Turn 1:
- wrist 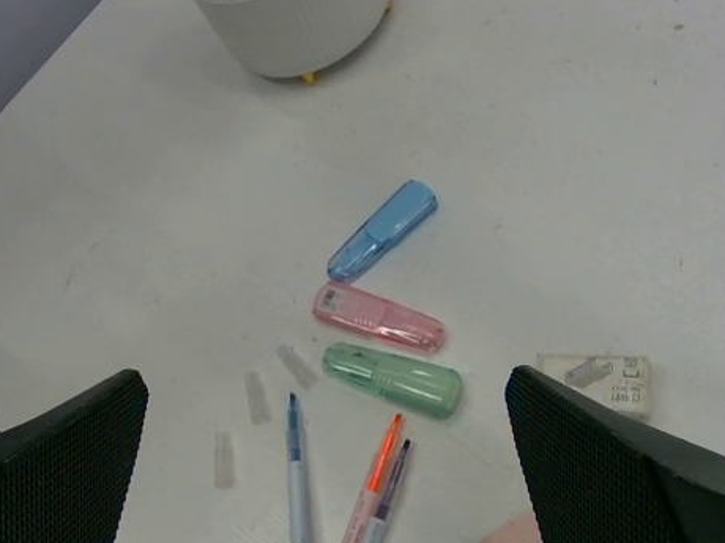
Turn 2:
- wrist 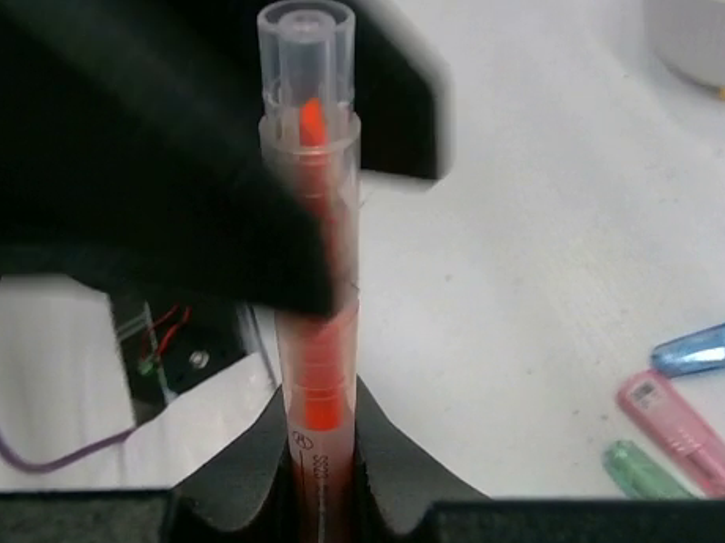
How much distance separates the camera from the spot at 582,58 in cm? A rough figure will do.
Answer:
47
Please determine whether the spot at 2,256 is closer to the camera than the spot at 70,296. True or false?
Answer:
True.
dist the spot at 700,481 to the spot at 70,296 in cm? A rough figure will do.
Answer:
52
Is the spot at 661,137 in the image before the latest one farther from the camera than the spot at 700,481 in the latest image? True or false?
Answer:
True.
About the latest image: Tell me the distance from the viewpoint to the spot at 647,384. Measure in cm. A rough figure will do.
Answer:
35
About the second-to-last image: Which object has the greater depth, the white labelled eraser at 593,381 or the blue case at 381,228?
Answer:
blue case
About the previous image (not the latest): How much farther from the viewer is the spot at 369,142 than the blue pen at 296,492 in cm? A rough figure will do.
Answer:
12
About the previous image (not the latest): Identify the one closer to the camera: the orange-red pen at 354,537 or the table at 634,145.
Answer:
orange-red pen
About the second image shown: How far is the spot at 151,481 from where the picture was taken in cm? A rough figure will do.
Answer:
45
